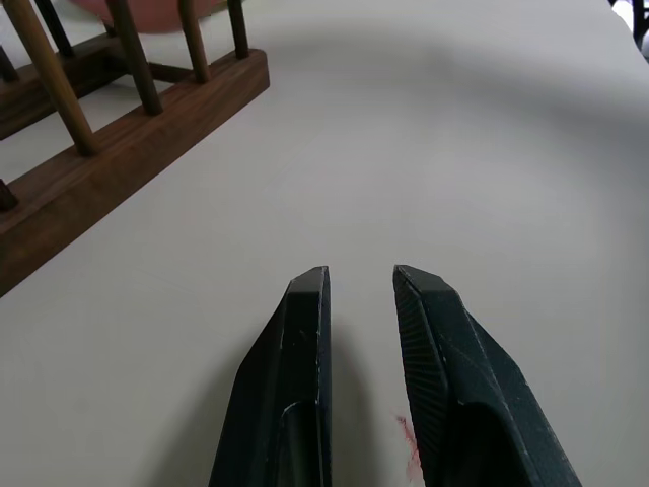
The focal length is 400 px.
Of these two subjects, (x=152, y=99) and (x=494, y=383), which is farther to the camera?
(x=152, y=99)

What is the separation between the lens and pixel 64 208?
139mm

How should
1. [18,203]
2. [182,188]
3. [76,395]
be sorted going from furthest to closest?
[182,188] > [18,203] > [76,395]

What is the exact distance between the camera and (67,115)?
0.459 ft

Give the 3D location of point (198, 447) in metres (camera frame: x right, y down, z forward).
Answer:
(-0.029, 0.047, 0.092)

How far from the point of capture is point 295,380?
6.3cm

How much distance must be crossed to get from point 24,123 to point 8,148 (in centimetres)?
2.1

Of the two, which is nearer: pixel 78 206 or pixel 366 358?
pixel 366 358

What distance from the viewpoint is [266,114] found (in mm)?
209

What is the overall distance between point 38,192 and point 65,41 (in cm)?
13.9

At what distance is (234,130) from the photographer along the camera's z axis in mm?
198

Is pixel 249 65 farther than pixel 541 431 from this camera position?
Yes

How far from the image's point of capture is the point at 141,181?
0.166 m

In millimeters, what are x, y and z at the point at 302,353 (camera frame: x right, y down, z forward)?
(-4, 18, 67)

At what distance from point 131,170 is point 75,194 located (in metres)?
0.025

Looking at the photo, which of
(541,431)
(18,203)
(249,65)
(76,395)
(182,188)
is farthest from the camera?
(249,65)

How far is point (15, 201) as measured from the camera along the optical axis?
131 mm

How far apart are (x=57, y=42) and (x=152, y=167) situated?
0.410 ft

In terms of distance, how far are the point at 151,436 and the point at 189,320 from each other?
0.033 metres

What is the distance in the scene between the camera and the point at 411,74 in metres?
0.238

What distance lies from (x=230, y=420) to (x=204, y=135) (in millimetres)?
161

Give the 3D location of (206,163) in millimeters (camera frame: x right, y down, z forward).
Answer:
(-52, -36, 177)

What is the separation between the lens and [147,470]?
8.8 centimetres
